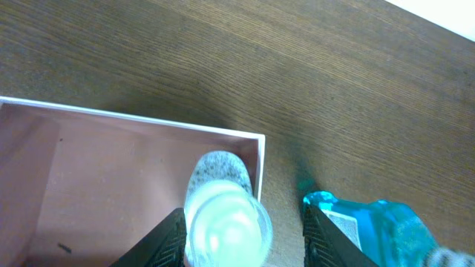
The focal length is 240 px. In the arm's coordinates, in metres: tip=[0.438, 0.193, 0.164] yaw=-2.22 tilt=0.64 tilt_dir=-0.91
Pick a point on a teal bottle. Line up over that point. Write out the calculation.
Teal bottle: at (370, 223)
Going straight down, the gripper lands at: (234, 221)
Error right in the picture ≈ 0.108 m
Error up in the picture ≈ -0.015 m
Picture right, in the arm's axes = (cos(yaw), sin(yaw)) = (cos(-2.22), sin(-2.22)) = (-0.605, -0.797)
Picture up, in the arm's axes = (-sin(yaw), cos(yaw)) = (0.797, -0.605)
Move = error right * picture right + error up * picture up = 0.108 * (-0.605, -0.797) + (-0.015) * (0.797, -0.605) = (-0.077, -0.077) m
Goal = tip + move = (0.438, 0.193) + (-0.077, -0.077) = (0.361, 0.116) m
Length of the move = sqrt((-0.077)^2 + (-0.077)^2) = 0.109 m
Lined up before the move (within 0.02 m)? 0.109 >= 0.02, so no
